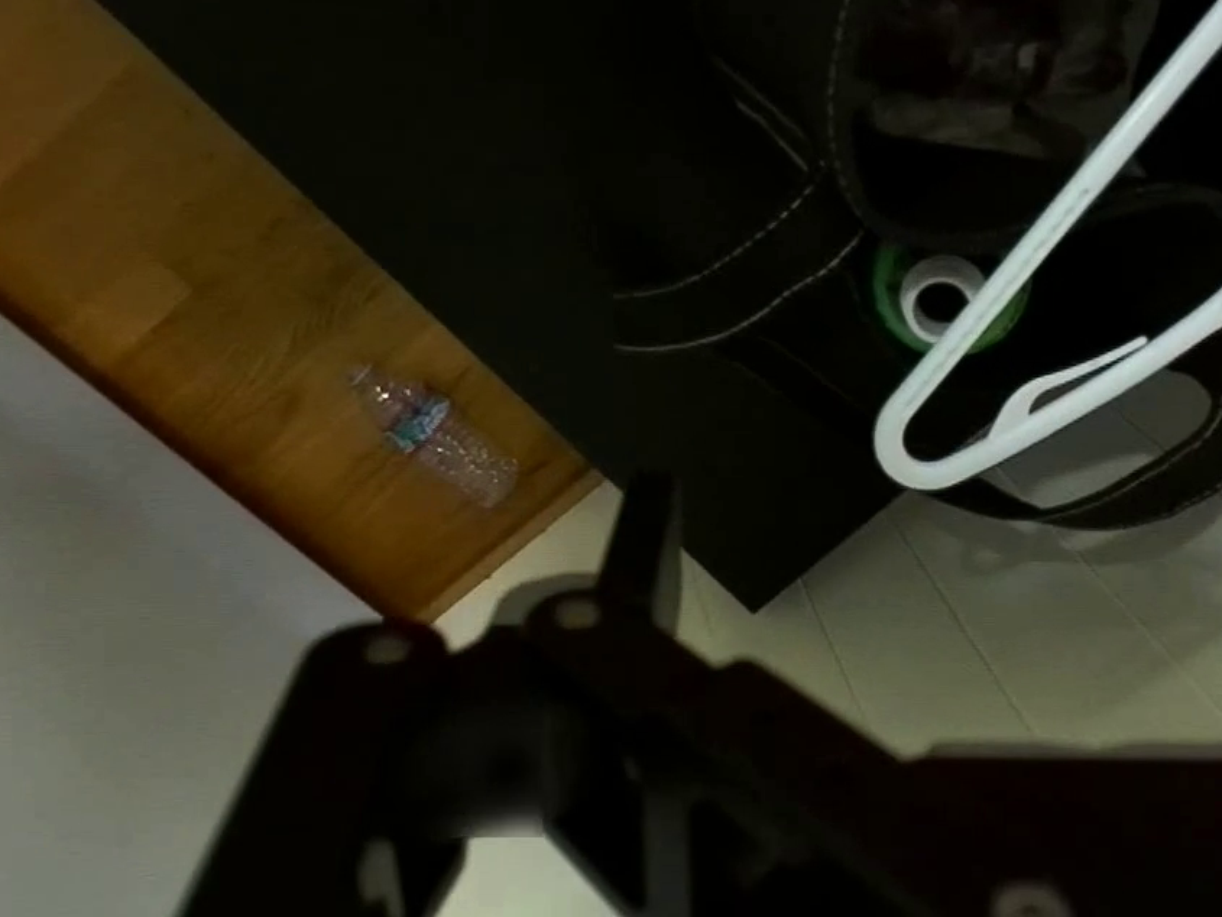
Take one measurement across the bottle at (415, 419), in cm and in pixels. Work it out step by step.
True size ≈ 20.5 cm
Opposite edges: (353, 376), (513, 486)
Size in pixels = √((513 − 353)² + (486 − 376)²) = 194 px
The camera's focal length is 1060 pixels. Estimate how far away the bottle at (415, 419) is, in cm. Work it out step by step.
Depth = focal length × true size / size in pixels = 1060 × 20.5 / 194 = 112.0 cm
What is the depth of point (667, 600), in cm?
14.1
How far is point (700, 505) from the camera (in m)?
0.72
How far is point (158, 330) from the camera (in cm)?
103.6
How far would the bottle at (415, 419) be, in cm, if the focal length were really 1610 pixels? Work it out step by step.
Depth = focal length × true size / size in pixels = 1610 × 20.5 / 194 = 170.1 cm
